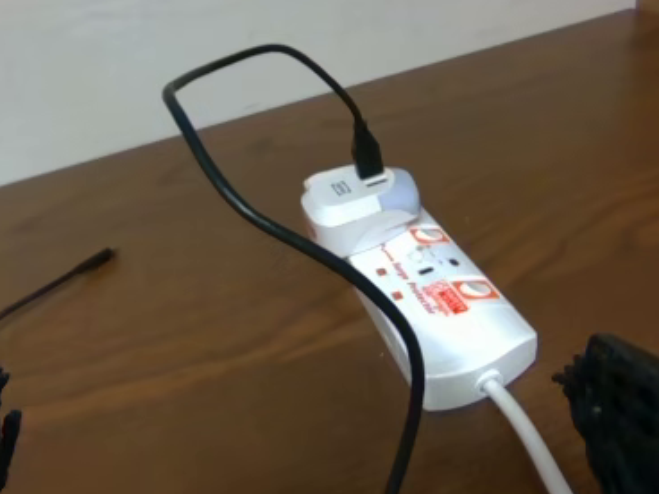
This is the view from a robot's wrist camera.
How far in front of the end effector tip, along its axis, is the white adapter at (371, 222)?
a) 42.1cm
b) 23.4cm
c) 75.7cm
b
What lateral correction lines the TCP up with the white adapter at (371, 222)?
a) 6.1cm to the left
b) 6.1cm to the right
b
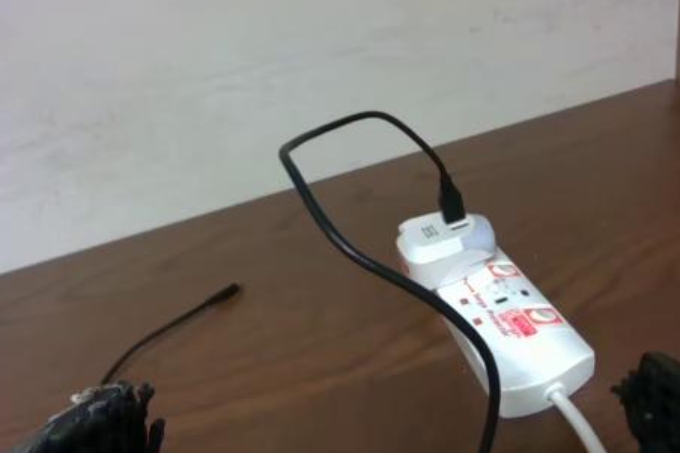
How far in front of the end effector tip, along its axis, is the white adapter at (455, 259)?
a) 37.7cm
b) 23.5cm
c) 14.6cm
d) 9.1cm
b
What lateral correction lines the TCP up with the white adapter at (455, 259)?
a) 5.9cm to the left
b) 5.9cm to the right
b
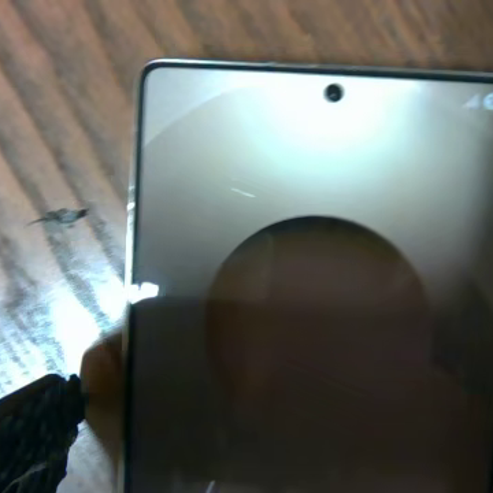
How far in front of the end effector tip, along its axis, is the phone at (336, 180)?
1.5cm
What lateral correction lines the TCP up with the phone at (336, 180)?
1.0cm to the right
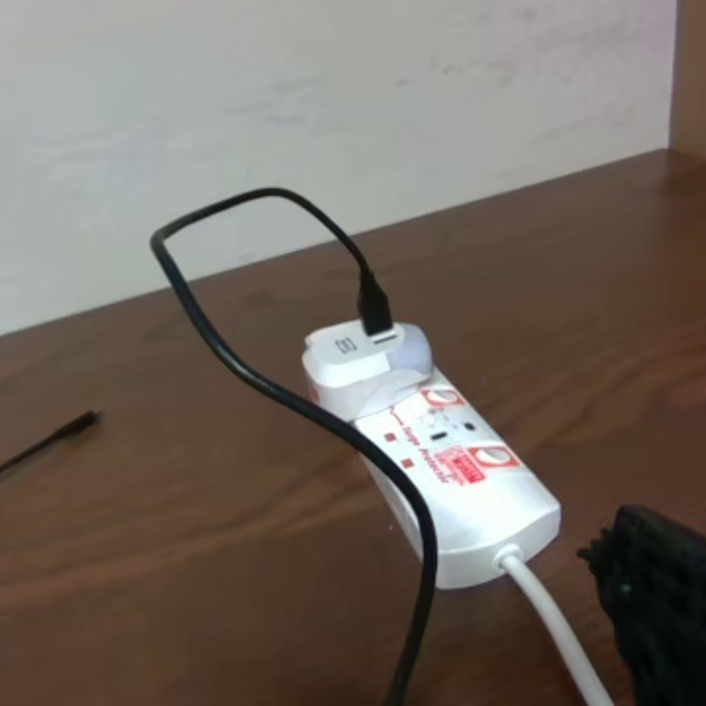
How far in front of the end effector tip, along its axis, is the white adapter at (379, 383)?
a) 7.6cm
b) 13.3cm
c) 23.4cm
c
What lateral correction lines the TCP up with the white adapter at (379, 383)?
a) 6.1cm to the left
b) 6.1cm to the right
b
